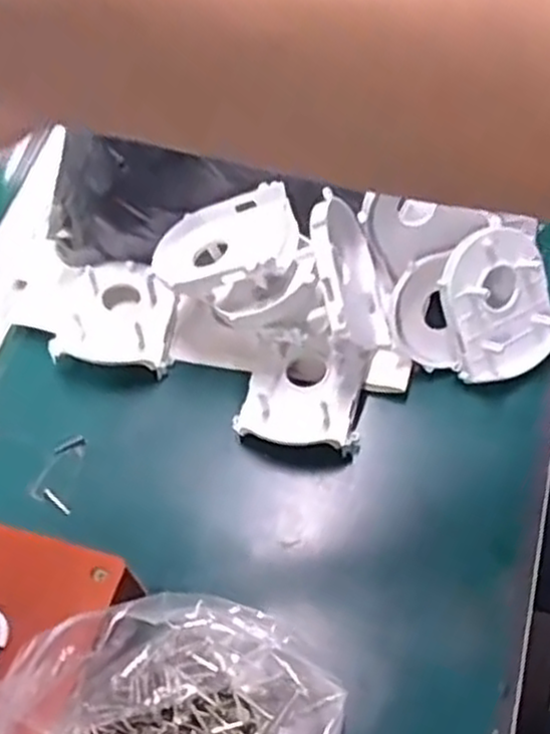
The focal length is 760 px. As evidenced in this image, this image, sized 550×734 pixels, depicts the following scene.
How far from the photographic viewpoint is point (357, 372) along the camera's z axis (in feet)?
1.504

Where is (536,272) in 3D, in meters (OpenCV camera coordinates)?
(0.150, -0.051, 0.447)

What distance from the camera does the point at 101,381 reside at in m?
0.484

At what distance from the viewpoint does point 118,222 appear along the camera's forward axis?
50.2cm

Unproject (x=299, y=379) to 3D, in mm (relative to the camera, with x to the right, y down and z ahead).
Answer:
(16, 10, 478)

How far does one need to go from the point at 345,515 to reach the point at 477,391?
11.1 cm

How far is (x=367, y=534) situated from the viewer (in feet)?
1.408

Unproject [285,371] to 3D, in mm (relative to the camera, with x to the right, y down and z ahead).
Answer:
(8, 5, 474)

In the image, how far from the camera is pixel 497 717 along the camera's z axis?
1.134 ft

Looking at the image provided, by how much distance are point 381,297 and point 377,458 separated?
0.099 metres

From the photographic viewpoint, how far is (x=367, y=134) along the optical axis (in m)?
0.297

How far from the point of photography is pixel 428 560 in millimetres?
420

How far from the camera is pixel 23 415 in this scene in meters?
0.482

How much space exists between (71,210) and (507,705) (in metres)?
0.381

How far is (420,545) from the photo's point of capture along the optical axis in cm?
42.4

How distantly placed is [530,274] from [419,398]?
0.307 ft

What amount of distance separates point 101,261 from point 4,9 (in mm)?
285
